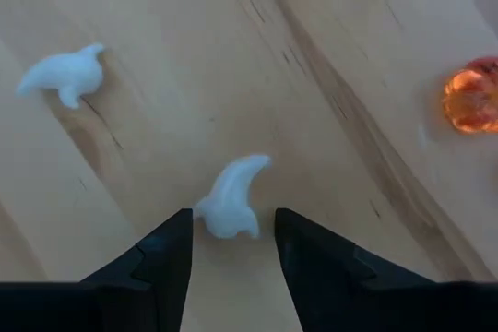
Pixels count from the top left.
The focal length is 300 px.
Q: how much to move the arm left or right and up or down so it lines up with the small white ghost trinket at pixel (x=233, y=195)
Roughly is fine.
A: 2 mm to the left and 12 mm up should do it.
Q: For alignment with the orange pumpkin at pixel (x=473, y=95), is a left correction of the hand required? Answer yes or no.
A: no
Q: Up or down from the gripper's aim in the wrist cam: how far to the orange pumpkin at pixel (x=473, y=95)? Roughly is fine.
A: Should be 45 mm up.
